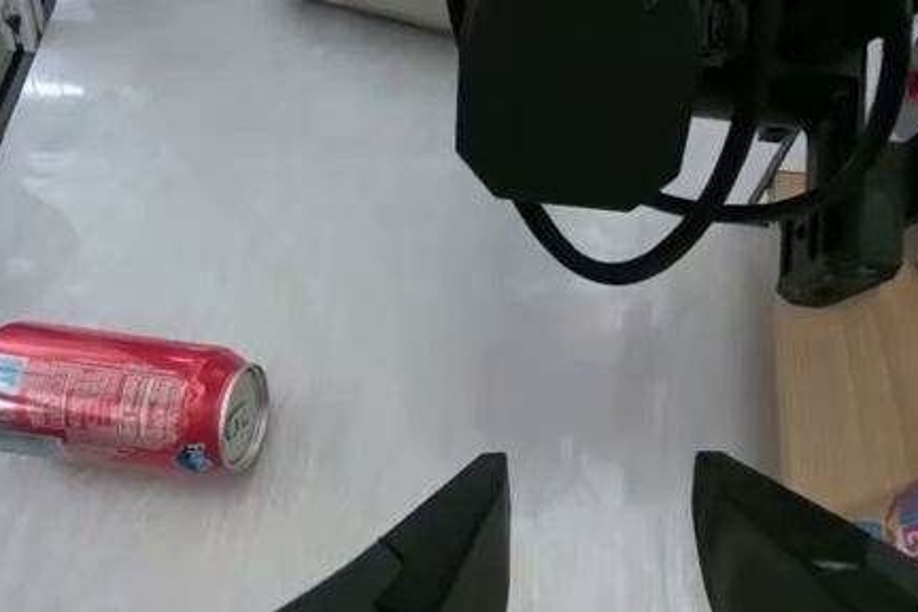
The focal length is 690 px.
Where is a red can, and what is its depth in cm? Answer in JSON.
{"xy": [88, 394], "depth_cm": 30.9}
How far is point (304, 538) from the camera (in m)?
0.365
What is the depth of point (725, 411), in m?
0.404
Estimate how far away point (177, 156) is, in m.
0.439
